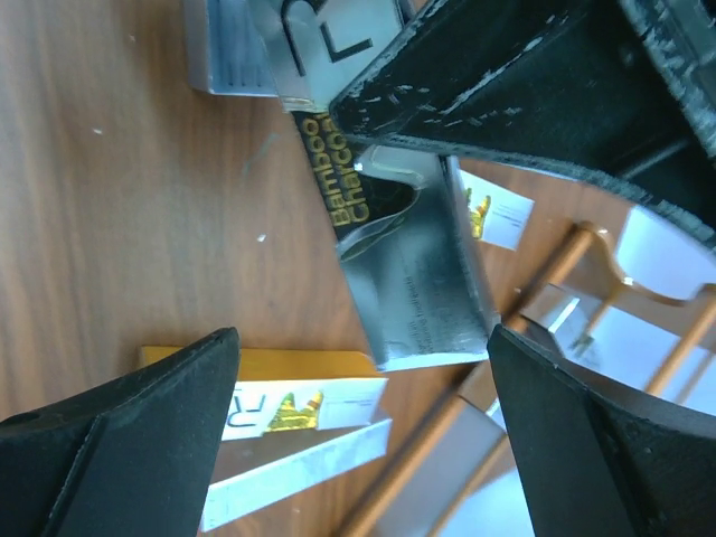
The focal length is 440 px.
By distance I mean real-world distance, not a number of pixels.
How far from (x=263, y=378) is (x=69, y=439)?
0.236 metres

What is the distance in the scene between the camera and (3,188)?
0.207m

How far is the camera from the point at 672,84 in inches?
3.60

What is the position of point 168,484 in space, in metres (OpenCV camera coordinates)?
(-0.044, 0.046, 0.096)

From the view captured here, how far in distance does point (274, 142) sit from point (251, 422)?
187 mm

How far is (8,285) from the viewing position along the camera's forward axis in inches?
8.80

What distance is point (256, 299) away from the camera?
0.312 metres

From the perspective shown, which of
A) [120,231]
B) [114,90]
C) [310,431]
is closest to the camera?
[114,90]

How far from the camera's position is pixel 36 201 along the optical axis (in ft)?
0.711

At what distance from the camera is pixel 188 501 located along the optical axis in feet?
0.350

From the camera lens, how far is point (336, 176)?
0.499ft

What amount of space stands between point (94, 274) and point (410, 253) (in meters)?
0.193

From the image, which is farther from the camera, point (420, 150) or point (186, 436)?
point (420, 150)

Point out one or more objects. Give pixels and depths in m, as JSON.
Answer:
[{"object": "yellow-sided carton", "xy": [280, 392], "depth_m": 0.304}]

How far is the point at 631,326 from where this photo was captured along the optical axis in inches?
22.77

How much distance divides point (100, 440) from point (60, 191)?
198 mm

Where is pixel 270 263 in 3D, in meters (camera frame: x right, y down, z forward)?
(-0.067, -0.008, 0.307)

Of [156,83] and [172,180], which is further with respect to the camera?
[172,180]
